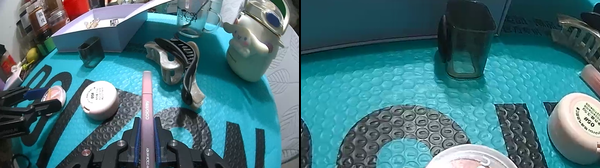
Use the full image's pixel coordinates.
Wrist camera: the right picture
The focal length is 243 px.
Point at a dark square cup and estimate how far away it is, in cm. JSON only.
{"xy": [467, 40], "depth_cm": 14.9}
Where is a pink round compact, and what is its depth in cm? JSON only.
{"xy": [582, 127], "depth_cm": 14.1}
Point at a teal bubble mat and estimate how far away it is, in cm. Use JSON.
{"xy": [331, 89], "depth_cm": 15.2}
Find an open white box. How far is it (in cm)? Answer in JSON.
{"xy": [375, 18], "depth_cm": 16.8}
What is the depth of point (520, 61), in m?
0.204
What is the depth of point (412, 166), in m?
0.130
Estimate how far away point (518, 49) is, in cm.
21.4
